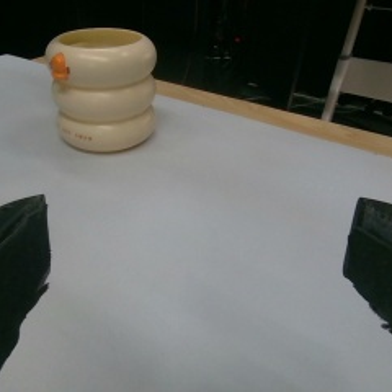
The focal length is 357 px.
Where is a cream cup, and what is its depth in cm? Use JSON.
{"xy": [101, 90], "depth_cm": 31.3}
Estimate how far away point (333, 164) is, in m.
0.342
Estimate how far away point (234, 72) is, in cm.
197.5
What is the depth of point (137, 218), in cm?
27.4
